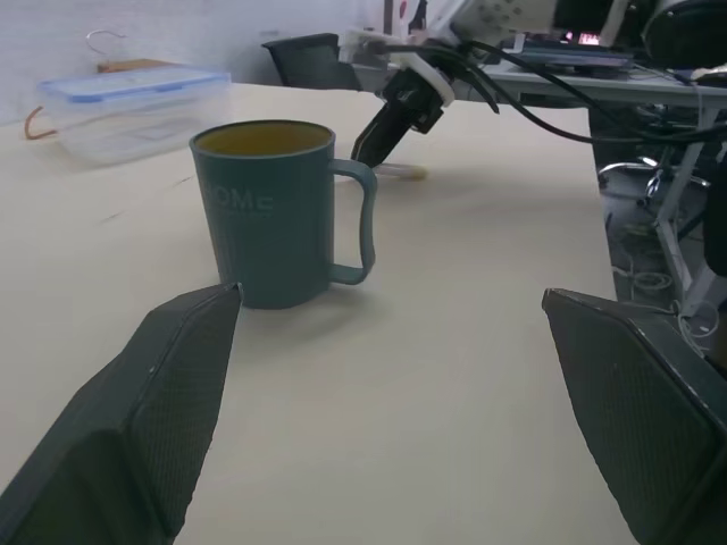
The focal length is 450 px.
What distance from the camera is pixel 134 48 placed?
815 millimetres

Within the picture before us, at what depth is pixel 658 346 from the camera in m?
0.066

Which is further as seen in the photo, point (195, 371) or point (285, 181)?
point (285, 181)

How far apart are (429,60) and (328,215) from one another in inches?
7.69

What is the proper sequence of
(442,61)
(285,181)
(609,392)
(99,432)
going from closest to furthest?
(99,432) → (609,392) → (285,181) → (442,61)

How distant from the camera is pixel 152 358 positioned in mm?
64

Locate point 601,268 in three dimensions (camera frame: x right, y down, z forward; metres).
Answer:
(0.176, -0.005, 0.330)

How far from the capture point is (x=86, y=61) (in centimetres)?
75.4

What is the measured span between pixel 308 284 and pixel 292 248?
29 millimetres

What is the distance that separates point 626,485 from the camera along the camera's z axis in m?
0.071

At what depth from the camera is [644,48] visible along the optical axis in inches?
12.77

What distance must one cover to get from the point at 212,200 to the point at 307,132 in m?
0.075

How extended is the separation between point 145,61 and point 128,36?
47mm

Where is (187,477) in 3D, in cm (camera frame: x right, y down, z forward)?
(-2.8, 3.3, 7.2)

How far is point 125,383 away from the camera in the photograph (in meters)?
0.060

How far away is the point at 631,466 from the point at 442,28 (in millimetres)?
383

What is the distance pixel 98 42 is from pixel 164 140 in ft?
1.310

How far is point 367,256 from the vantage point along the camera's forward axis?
278 millimetres

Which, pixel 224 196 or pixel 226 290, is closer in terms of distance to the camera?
pixel 226 290

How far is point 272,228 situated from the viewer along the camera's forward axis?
0.806 feet

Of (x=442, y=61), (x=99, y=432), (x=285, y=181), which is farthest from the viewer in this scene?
(x=442, y=61)

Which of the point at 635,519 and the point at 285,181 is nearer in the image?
the point at 635,519

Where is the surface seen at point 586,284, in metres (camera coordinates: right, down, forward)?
(0.156, 0.007, 0.312)
